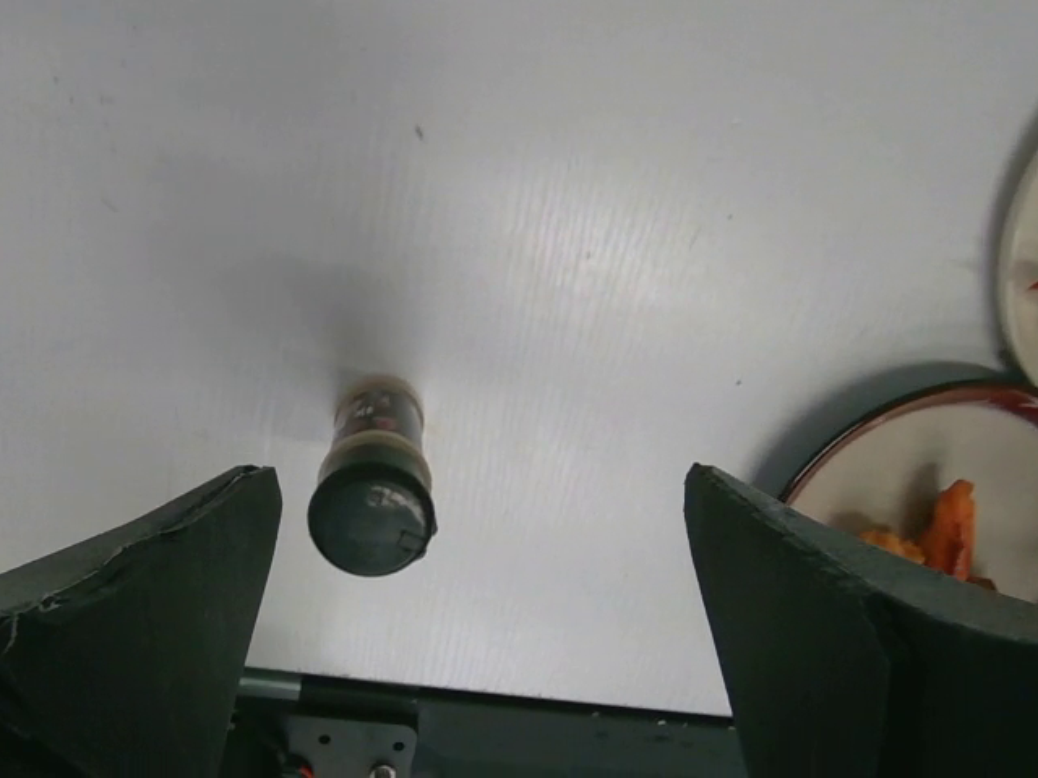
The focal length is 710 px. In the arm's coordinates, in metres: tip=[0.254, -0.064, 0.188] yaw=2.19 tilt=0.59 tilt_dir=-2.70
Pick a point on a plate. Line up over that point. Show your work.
Plate: at (995, 433)
Spot straight below the gripper: (439, 322)
Offset right in the image ~ 0.278 m
Offset up in the image ~ -0.059 m
Image right, in the arm's axes = (cos(yaw), sin(yaw)) = (cos(2.19), sin(2.19)) = (-0.580, 0.814)
Image up, in the arm's axes = (-sin(yaw), cos(yaw)) = (-0.814, -0.580)
Move = offset right * image right + offset up * image up = 0.278 * (-0.580, 0.814) + (-0.059) * (-0.814, -0.580) = (-0.113, 0.261) m
Target = tip + move = (0.254, -0.064) + (-0.113, 0.261) = (0.141, 0.197) m
Distance to move = sqrt((-0.113)**2 + 0.261**2) = 0.284 m
Lined up already (within 0.02 m)? 0.284 >= 0.02, so no
